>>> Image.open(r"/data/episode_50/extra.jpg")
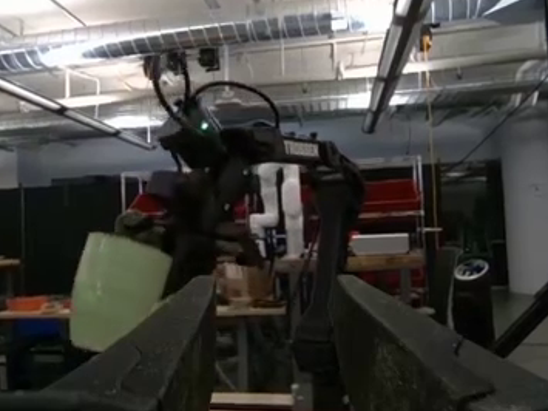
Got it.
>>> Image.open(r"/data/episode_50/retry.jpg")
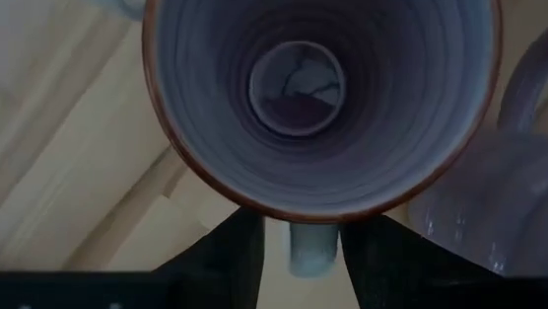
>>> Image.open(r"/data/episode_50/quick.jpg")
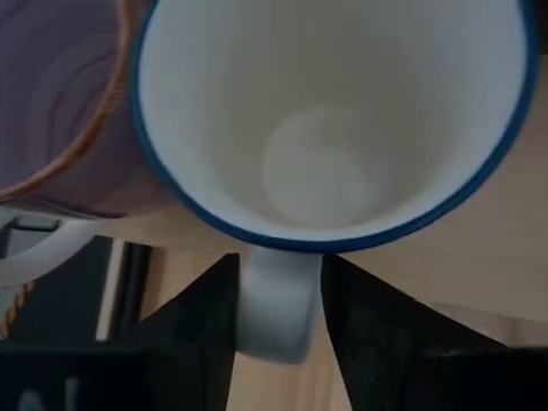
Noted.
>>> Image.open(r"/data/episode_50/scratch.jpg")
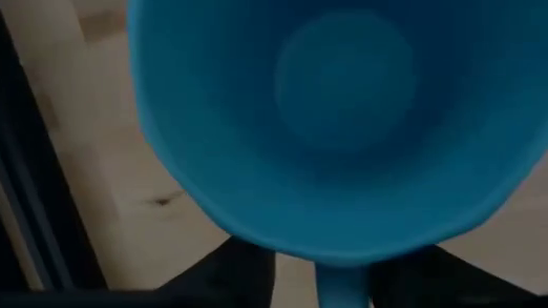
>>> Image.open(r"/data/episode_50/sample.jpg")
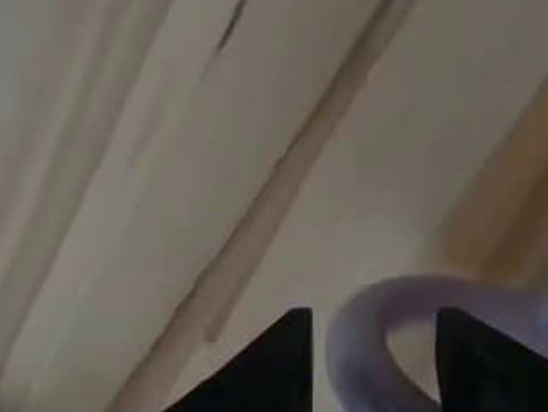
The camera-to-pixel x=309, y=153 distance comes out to 0.19 m.
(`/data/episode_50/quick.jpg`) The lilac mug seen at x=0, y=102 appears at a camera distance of 0.13 m.
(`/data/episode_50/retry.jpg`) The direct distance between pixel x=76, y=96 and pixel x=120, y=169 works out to 0.05 m.
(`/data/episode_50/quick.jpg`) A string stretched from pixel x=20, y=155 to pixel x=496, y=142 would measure 0.16 m.
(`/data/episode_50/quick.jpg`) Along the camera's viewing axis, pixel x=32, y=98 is 0.14 m out.
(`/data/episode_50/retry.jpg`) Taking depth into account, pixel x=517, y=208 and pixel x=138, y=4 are 0.20 m apart.
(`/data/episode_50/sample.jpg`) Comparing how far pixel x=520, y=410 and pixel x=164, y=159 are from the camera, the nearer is pixel x=520, y=410.
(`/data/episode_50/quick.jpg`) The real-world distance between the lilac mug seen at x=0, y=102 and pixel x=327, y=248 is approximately 0.14 m.
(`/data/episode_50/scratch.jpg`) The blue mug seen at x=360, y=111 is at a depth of 0.13 m.
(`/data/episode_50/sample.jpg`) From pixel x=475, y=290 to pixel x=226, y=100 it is 0.10 m.
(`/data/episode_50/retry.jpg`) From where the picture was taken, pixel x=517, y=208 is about 0.11 m away.
